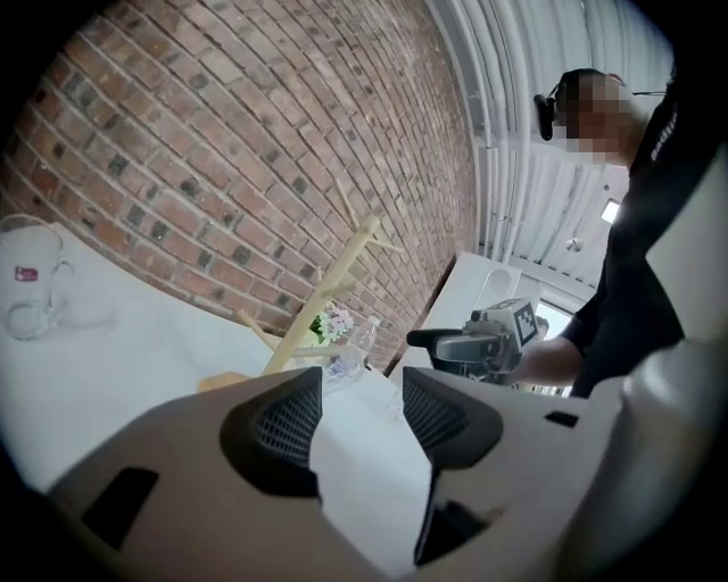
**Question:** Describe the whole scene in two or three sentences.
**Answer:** A wooden rack with pegs stands on a white table beside a brick wall, with some pink and white flowers and clear objects behind it. A clear glass mug is on the left, and a person in dark clothing with a headset is on the right, near a handheld gripper device. The dark-padded jaws of the gripper carrying the camera fill the bottom of the view.

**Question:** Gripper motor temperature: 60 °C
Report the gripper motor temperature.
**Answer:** 60 °C

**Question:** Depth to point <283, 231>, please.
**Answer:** That's 42.7 centimeters.

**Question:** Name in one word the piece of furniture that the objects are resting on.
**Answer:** Table

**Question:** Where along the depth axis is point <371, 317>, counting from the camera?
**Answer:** Somewhere near 45.8 centimeters.

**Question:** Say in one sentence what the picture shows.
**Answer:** A gripper's view shows a wooden peg rack, a clear glass mug and flowers on a white table by a brick wall, with a person standing on the right.

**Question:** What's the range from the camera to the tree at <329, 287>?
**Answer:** Its depth is about 21.4 centimeters.

